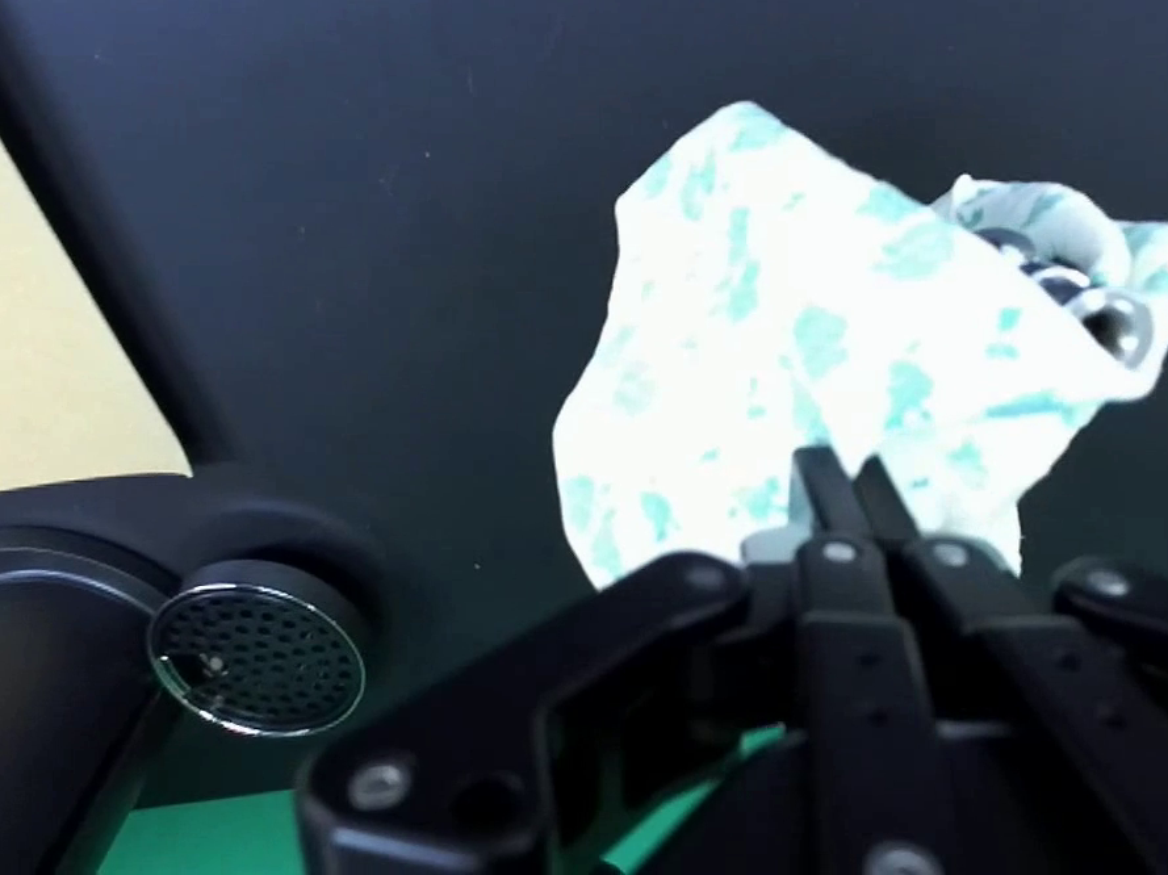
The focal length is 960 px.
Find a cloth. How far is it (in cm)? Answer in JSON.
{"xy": [823, 321], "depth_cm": 16.5}
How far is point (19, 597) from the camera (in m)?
0.40
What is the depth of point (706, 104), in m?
0.31
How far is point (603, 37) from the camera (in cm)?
30.1
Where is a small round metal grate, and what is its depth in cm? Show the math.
Location: (256, 660)
Edge pixels: (149, 640), (365, 675)
Size in pixels = √((365 - 149)² + (675 - 640)²) = 219 px
True size ≈ 8.9 cm
Depth = focal length × true size / size in pixels = 960 × 8.9 / 219 = 39.0 cm
